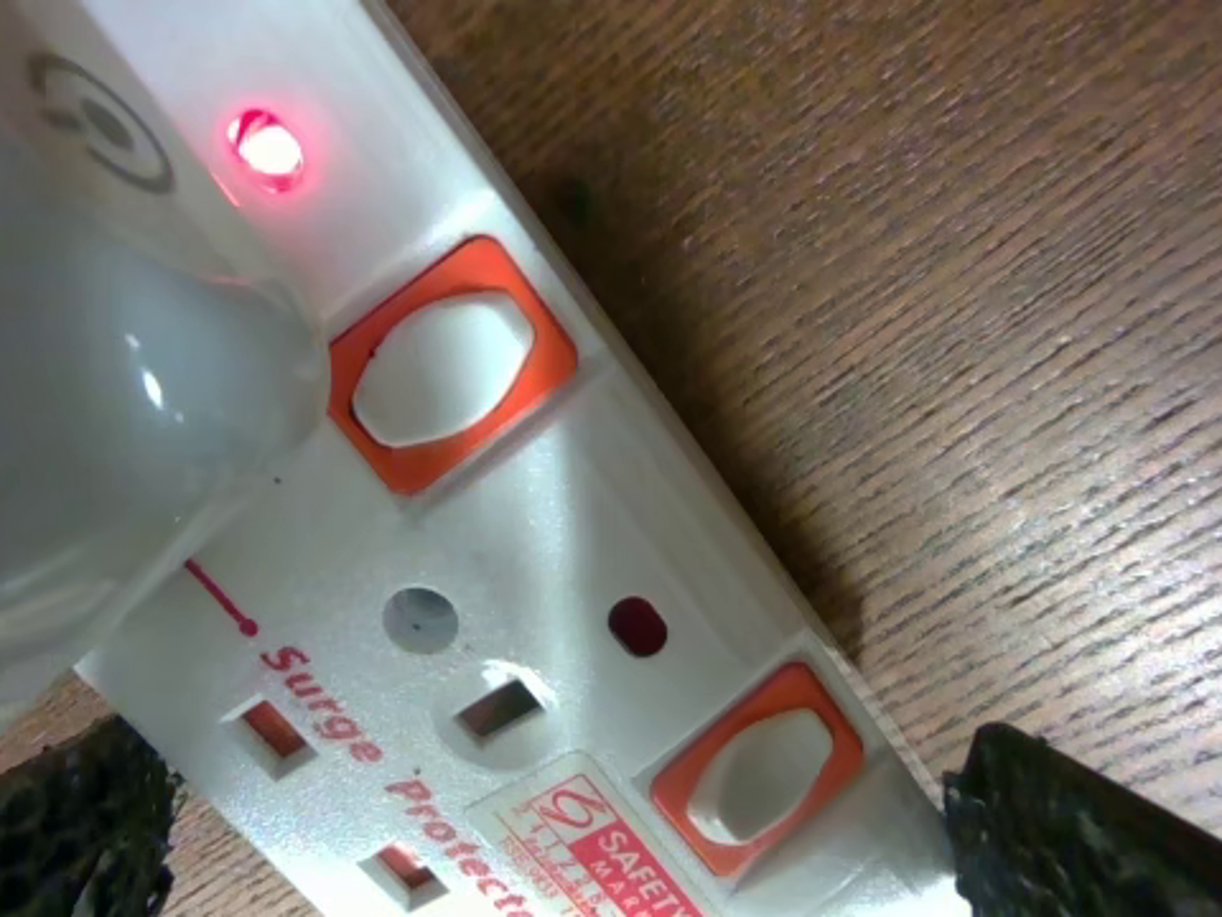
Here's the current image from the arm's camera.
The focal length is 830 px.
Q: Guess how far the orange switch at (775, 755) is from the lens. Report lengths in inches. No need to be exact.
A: It's roughly 3 in from the lens.
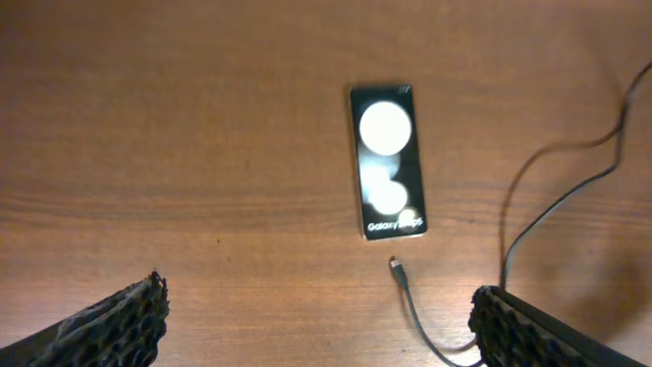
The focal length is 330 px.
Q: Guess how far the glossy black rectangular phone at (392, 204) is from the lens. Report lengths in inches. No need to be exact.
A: It's roughly 14 in from the lens.
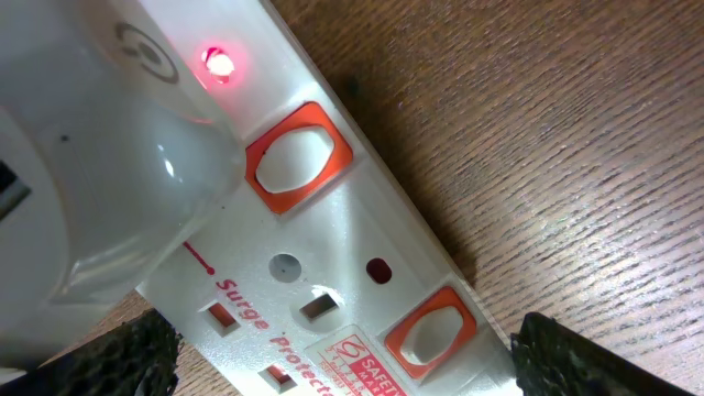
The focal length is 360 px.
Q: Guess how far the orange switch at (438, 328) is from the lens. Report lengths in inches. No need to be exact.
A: It's roughly 3 in from the lens.
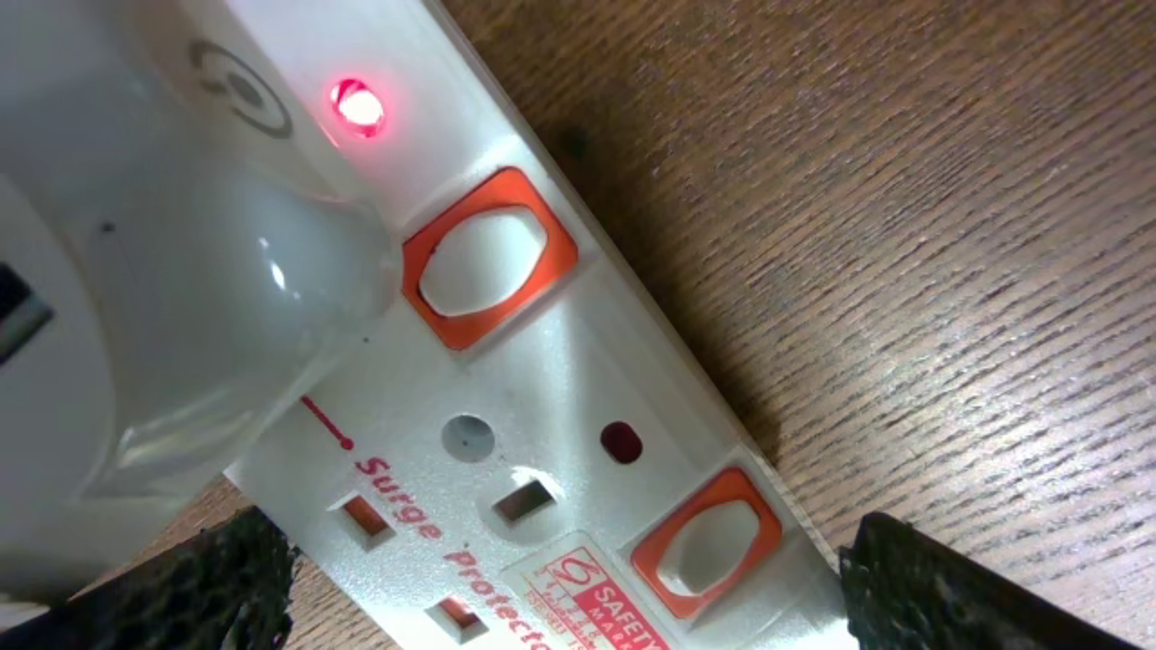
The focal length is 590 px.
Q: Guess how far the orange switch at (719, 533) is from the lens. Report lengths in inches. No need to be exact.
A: It's roughly 3 in from the lens.
